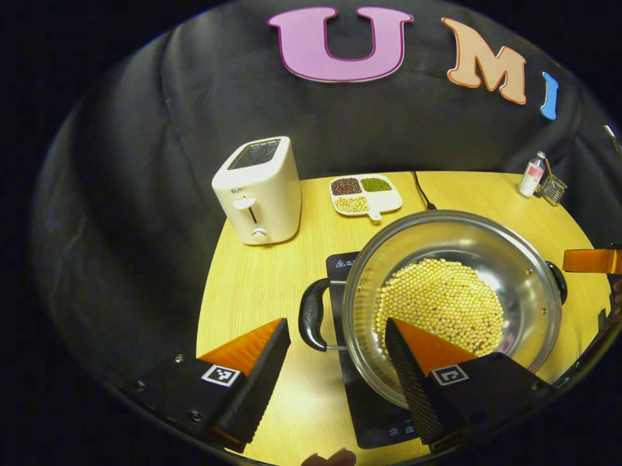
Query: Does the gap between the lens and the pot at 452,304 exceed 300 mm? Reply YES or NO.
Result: NO
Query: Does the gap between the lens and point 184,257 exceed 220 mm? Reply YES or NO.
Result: YES
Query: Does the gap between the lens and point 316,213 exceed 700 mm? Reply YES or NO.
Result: NO
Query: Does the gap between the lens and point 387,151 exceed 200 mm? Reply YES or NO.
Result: YES
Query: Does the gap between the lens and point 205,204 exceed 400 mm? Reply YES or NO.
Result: YES
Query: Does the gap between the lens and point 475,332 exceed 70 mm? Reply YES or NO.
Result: YES
